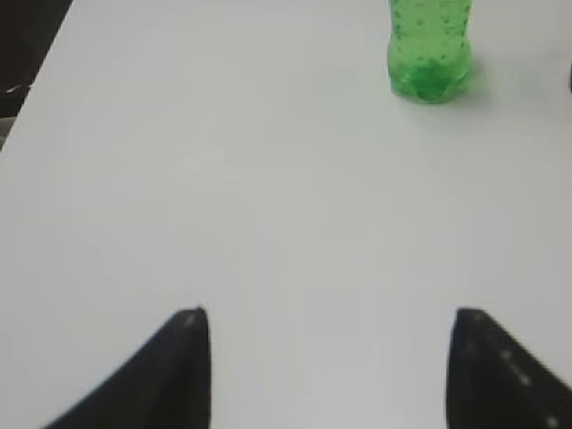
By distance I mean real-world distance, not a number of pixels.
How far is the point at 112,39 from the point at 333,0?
179 millimetres

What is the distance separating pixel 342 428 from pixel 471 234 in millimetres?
131

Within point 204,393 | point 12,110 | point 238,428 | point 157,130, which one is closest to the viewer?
point 204,393

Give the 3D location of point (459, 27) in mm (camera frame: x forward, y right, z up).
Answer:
(406, 108, 117)

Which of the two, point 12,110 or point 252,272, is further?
point 12,110

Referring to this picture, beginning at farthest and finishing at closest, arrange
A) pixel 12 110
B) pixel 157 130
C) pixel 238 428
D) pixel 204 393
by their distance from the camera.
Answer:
pixel 12 110
pixel 157 130
pixel 238 428
pixel 204 393

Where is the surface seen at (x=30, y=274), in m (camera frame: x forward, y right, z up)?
(0.391, -0.146, -0.034)

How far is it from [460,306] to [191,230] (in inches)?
6.33

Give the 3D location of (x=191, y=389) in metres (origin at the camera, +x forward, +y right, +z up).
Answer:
(0.105, -0.014, -0.027)

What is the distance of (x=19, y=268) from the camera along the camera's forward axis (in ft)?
1.297

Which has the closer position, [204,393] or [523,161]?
[204,393]

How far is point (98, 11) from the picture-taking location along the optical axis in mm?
557

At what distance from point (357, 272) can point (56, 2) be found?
640 mm

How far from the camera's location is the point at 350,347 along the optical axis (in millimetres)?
338

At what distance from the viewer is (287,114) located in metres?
0.452

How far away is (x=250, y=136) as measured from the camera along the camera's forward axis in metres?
0.443

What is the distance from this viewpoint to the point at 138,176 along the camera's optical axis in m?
0.431

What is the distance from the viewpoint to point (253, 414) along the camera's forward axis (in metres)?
0.322

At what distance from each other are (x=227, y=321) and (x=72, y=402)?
0.276 feet

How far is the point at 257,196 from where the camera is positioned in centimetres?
40.8

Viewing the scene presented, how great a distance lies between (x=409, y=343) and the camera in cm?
33.5

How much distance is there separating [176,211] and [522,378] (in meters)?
0.332

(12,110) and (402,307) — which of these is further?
(12,110)
